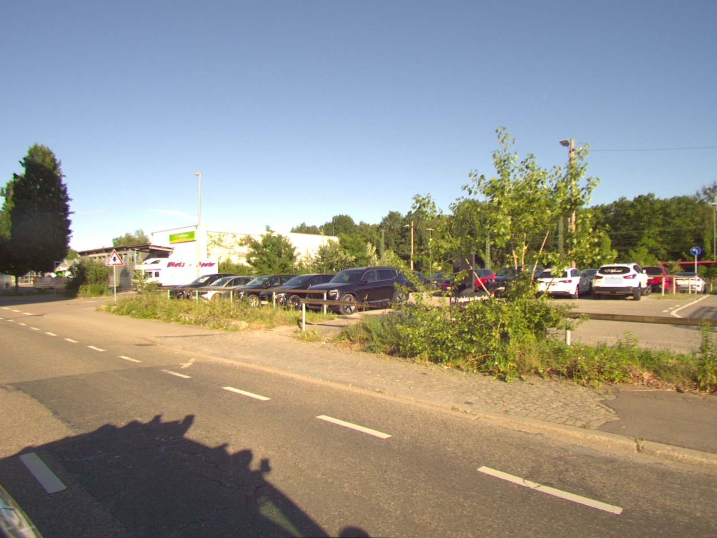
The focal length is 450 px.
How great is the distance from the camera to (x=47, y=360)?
940 cm

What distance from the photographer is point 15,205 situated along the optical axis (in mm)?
42895

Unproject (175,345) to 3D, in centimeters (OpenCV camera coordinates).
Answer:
(-485, 196, 1169)

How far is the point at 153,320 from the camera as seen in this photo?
52.6 ft

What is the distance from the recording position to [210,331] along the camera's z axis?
13.4 m

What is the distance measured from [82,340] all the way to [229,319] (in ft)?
14.8

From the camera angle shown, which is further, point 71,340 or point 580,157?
point 71,340

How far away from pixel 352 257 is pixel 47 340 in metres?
30.5

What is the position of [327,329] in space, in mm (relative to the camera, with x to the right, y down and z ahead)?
(-906, 1726, 13179)

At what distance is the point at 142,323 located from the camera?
16.4m

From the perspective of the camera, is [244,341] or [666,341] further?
[244,341]

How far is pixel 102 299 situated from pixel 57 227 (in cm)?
1013

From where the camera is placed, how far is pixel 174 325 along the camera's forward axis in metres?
15.1

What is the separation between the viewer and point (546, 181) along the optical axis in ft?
23.6

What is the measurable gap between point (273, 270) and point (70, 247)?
81.0 feet

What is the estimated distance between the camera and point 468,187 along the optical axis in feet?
24.6

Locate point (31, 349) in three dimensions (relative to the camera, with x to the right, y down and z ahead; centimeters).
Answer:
(-837, 200, 1121)

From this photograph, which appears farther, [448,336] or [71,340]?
[71,340]

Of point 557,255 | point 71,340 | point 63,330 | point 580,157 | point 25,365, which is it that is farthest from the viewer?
point 63,330

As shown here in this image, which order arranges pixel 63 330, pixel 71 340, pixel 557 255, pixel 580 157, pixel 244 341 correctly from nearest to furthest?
1. pixel 557 255
2. pixel 580 157
3. pixel 244 341
4. pixel 71 340
5. pixel 63 330

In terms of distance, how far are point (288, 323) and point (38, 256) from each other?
4138 cm

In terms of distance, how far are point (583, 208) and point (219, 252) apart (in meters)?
55.0

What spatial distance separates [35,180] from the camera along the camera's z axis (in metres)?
43.2
